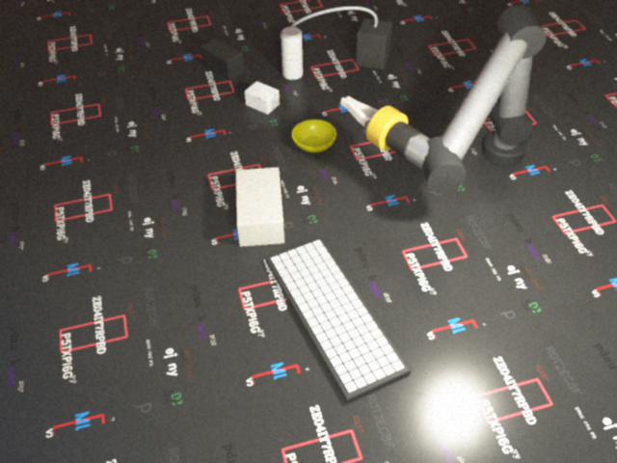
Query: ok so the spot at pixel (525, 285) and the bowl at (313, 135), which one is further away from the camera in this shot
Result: the bowl at (313, 135)
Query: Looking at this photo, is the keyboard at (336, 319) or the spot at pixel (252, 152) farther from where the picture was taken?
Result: the spot at pixel (252, 152)
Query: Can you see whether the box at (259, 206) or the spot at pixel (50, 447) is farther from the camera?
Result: the box at (259, 206)
